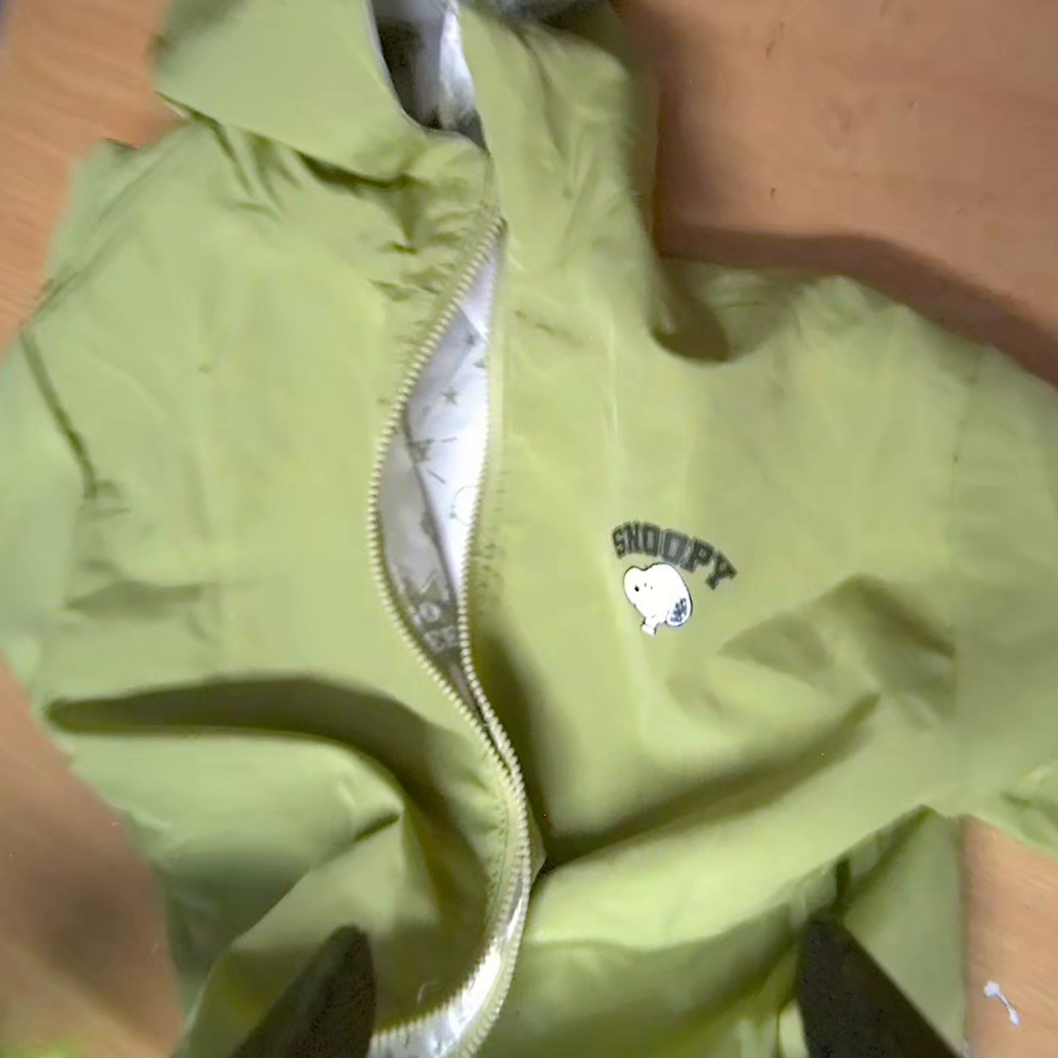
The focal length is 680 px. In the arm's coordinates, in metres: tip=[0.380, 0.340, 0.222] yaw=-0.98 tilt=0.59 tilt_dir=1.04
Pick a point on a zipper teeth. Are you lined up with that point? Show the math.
Zipper teeth: at (479, 713)
Going straight down, the gripper lands at: (698, 730)
Error right in the image ≈ -0.094 m
Error up in the image ≈ 0.003 m
Image right, in the arm's axes = (cos(yaw), sin(yaw)) = (cos(-0.98), sin(-0.98)) = (0.557, -0.830)
Image up, in the arm's axes = (-sin(yaw), cos(yaw)) = (0.830, 0.557)
Move = error right * image right + error up * image up = -0.094 * (0.557, -0.830) + 0.003 * (0.830, 0.557) = (-0.050, 0.080) m
Target = tip + move = (0.380, 0.340) + (-0.050, 0.080) = (0.330, 0.420) m
Length of the move = sqrt((-0.050)^2 + 0.080^2) = 0.094 m
Lined up (within 0.02 m)? 0.094 >= 0.02, so no
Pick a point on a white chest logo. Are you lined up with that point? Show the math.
White chest logo: at (656, 589)
Going straight down, the gripper lands at: (698, 730)
Error right in the image ≈ -0.014 m
Error up in the image ≈ 0.053 m
Image right, in the arm's axes = (cos(yaw), sin(yaw)) = (cos(-0.98), sin(-0.98)) = (0.557, -0.830)
Image up, in the arm's axes = (-sin(yaw), cos(yaw)) = (0.830, 0.557)
Move = error right * image right + error up * image up = -0.014 * (0.557, -0.830) + 0.053 * (0.830, 0.557) = (0.036, 0.041) m
Target = tip + move = (0.380, 0.340) + (0.036, 0.041) = (0.416, 0.381) m
Length of the move = sqrt(0.036^2 + 0.041^2) = 0.055 m
Lined up (within 0.02 m)? 0.055 >= 0.02, so no
